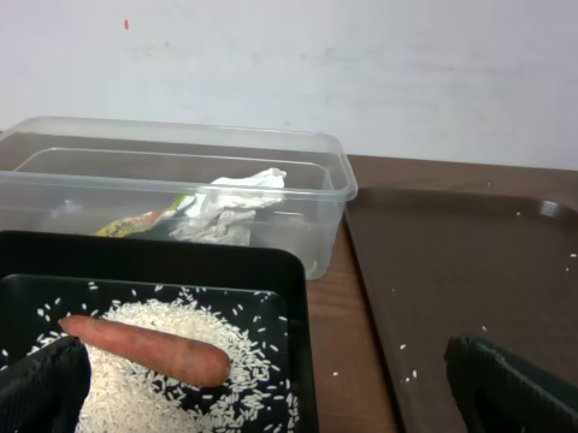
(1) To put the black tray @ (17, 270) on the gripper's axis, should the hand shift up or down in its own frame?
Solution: down
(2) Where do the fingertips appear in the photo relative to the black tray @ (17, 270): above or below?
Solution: below
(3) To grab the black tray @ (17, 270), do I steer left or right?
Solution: left
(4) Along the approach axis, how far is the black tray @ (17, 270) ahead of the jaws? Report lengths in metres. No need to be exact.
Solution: 0.21 m
